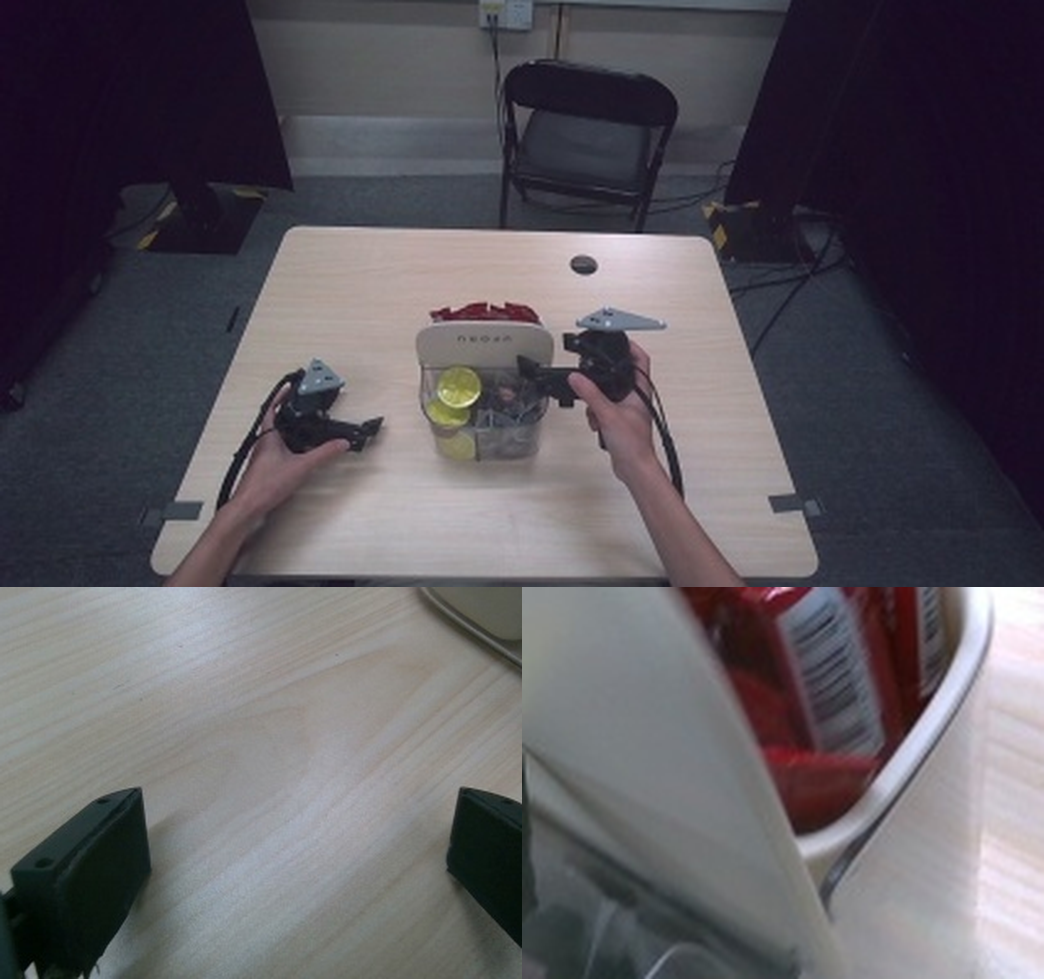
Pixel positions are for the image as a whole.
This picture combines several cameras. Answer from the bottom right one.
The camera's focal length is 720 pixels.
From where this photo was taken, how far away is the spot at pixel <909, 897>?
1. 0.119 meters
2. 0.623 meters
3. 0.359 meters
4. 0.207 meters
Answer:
1
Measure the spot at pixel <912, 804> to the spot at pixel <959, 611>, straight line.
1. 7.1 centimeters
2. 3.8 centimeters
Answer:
2
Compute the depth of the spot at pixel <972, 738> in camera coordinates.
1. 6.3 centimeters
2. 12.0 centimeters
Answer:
2
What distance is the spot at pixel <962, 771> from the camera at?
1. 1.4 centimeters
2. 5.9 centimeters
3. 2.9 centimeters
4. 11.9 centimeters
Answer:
4
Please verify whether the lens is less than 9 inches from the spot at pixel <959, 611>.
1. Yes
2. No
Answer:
1
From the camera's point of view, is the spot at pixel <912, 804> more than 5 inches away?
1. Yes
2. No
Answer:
2
